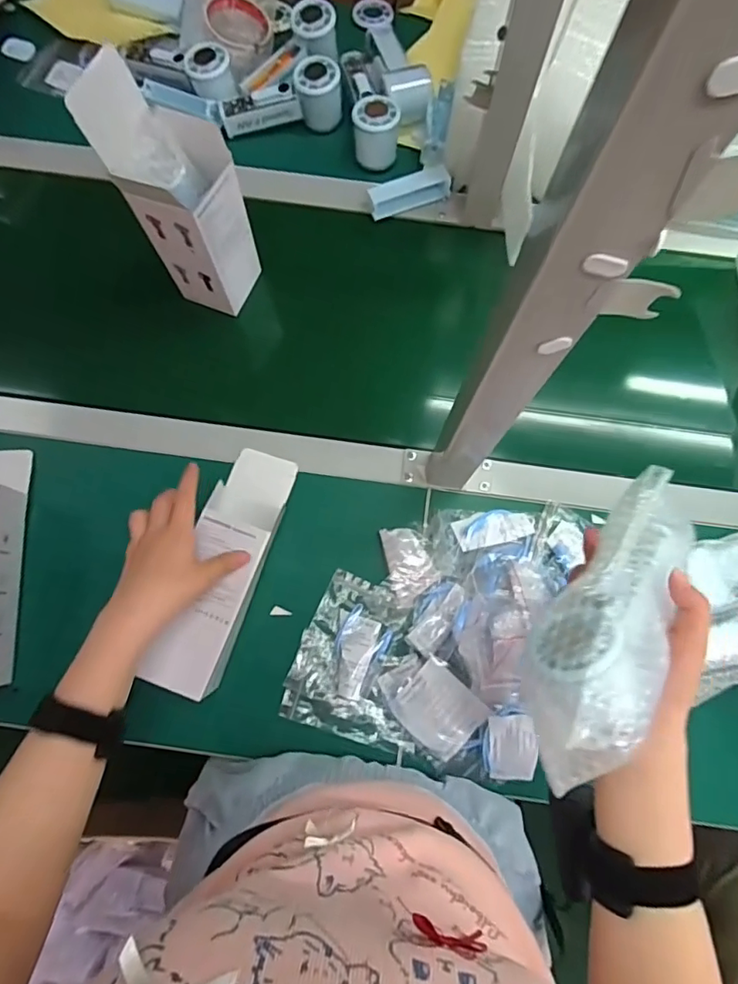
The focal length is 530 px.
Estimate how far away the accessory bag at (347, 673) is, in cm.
53.9
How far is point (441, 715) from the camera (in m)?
0.51
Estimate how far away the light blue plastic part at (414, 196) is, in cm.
65.3
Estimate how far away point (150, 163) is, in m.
0.48
